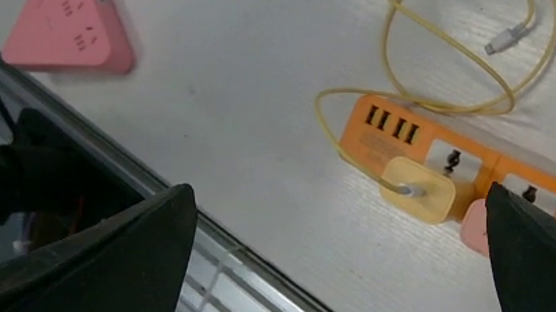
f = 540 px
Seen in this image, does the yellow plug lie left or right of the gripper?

right

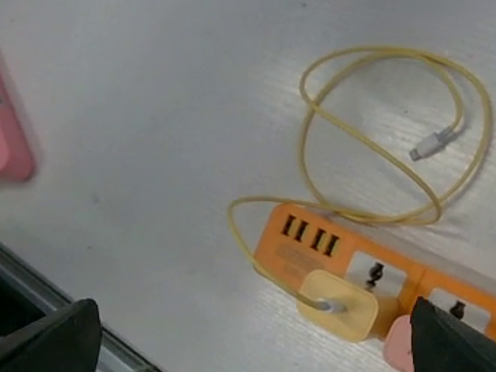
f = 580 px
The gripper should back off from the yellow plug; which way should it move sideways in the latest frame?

left

